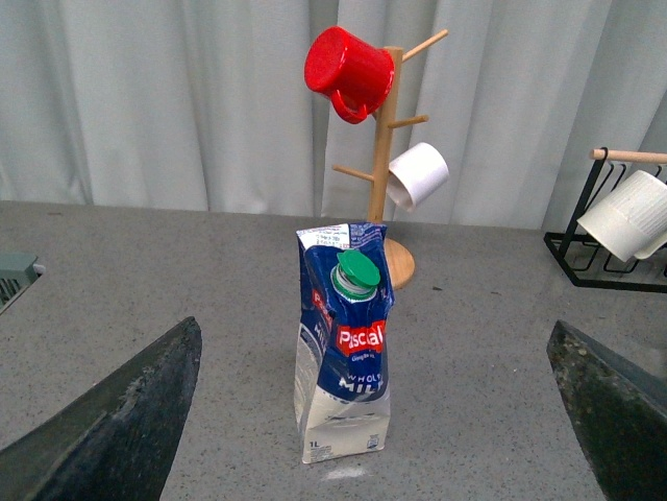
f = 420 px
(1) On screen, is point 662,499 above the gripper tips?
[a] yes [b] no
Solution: b
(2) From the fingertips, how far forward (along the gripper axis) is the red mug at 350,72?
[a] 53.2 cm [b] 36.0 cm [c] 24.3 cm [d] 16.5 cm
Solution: b
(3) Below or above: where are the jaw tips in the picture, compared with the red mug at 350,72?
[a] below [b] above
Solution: a
